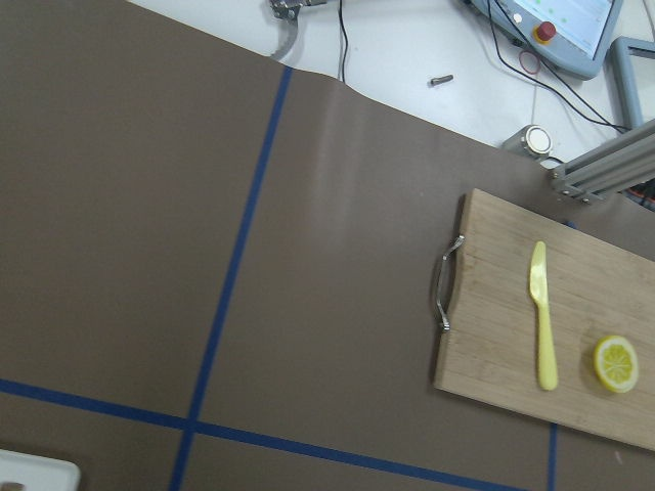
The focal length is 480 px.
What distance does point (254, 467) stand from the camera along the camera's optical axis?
17.60 inches

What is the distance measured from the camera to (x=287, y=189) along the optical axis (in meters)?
0.52

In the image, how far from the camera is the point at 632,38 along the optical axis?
2.949ft

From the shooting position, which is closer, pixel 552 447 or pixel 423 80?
pixel 552 447

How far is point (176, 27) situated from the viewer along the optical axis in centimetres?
52.1

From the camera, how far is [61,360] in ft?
1.38

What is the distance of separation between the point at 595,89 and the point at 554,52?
11.4 cm

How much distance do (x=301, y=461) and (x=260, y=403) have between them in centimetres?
6.9

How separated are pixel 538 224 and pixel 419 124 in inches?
7.60

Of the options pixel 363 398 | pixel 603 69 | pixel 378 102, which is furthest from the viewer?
pixel 603 69

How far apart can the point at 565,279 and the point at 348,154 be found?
0.31m

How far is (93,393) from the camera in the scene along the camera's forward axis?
422 millimetres

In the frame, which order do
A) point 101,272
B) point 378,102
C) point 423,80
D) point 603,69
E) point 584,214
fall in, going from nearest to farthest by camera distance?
point 101,272, point 378,102, point 584,214, point 423,80, point 603,69

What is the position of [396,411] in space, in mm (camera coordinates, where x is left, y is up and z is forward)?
(-72, -171, 499)

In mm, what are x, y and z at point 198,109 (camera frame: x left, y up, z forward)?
(139, 148, 508)

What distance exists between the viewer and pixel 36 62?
46.9cm

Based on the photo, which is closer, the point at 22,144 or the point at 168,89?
the point at 22,144

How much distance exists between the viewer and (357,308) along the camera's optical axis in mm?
511

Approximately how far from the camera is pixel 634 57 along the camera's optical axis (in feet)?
2.83

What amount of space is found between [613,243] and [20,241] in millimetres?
688

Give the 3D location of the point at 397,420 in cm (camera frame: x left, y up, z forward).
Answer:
(-7.3, -18.0, 49.7)

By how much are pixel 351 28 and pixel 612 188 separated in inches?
16.91

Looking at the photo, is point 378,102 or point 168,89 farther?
point 378,102
